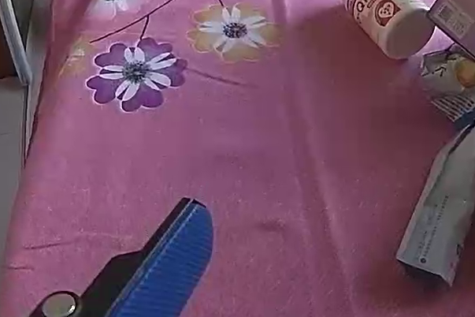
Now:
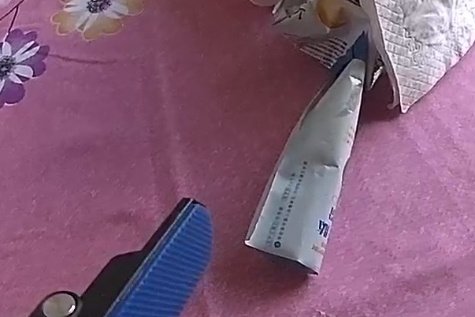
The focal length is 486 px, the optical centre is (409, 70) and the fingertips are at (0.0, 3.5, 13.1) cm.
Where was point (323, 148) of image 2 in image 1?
[460, 186]
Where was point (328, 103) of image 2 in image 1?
[463, 150]
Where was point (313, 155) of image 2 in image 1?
[453, 191]
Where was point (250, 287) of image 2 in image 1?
[390, 295]
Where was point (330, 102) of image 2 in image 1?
[465, 149]
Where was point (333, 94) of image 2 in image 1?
[468, 142]
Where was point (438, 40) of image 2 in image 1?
out of view
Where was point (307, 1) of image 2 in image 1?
[446, 62]
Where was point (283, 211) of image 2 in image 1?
[428, 234]
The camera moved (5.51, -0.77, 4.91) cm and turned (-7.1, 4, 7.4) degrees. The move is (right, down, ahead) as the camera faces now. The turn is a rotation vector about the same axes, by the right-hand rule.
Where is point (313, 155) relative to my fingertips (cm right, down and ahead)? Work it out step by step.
Same point in image 1: (453, 191)
Lens distortion: small
With the camera's turn undone = (453, 191) rotated by (7.1, -4, -7.4) degrees = (429, 124)
Disparity in x = 429 - 313 = 116 px
Pixels from centre = 429 - 409 = 20 px
Depth = (focal length * move right - pixels from centre * move ahead) / disparity = (486 * 5.51 - 20 * 4.91) / 116 = (2677.86 - 98.2) / 116 = 2579.66 / 116 = 22.2 cm
Right of the camera = (x - centre x) * depth / focal length = (313 - 409) * 22.2 / 486 = -4.4 cm
Down from the camera = (y - centre y) * depth / focal length = (155 - 70) * 22.2 / 486 = 3.9 cm
From the fingertips = (right, down, depth) - fingertips = (-4.4, 3.9, 22.2) - (0.0, 3.5, 13.1) = (-4.4, 0.4, 9.1) cm
Between the fingers? no
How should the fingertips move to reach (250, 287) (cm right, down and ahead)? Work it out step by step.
Same point in image 1: (390, 295)
Lens distortion: too large to triangulate
Depth by eye ≈ 18.5 cm
Right of the camera ≈ -6.8 cm
Down from the camera ≈ 9.2 cm
From the fingertips = (right, down, depth) - fingertips = (-6.8, 9.2, 18.5) - (0.0, 3.5, 13.1) = (-6.8, 5.7, 5.4) cm
Between the fingers? no
